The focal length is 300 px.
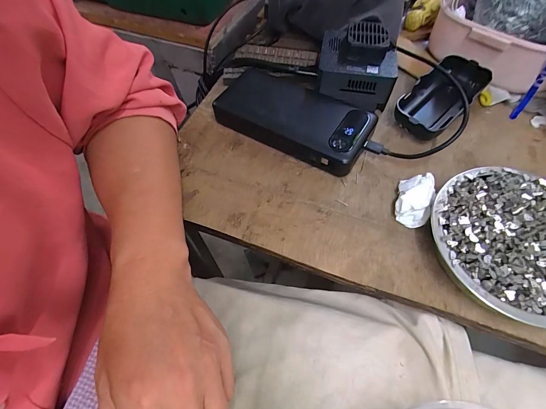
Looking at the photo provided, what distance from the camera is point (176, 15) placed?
0.496m

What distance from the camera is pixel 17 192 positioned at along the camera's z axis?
0.621ft

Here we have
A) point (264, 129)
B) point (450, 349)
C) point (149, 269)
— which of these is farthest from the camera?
point (264, 129)

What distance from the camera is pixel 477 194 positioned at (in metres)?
0.231

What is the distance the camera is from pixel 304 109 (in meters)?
0.290

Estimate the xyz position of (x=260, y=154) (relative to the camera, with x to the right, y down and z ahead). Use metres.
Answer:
(-0.012, -0.049, 0.296)

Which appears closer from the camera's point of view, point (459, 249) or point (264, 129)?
point (459, 249)

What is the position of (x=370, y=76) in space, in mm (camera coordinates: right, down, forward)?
(91, -120, 281)

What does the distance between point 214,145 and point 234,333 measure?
0.177m

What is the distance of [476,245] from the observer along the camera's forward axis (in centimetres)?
21.1

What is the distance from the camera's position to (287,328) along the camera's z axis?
0.239 m

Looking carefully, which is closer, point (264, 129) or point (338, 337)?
point (338, 337)

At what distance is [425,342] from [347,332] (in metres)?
0.057

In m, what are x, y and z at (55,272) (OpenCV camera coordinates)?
(-0.169, 0.053, 0.234)

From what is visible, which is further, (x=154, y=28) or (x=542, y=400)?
(x=154, y=28)

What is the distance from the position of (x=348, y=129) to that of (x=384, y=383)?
0.206 meters

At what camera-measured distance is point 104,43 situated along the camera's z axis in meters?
0.228

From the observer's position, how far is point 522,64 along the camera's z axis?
288 millimetres

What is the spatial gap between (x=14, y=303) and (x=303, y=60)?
343 millimetres

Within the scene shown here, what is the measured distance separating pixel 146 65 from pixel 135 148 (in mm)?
78

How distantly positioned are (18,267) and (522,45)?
44.6 centimetres

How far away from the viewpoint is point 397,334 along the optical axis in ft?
0.780

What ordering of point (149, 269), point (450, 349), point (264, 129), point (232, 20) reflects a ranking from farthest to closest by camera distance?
point (232, 20)
point (264, 129)
point (450, 349)
point (149, 269)
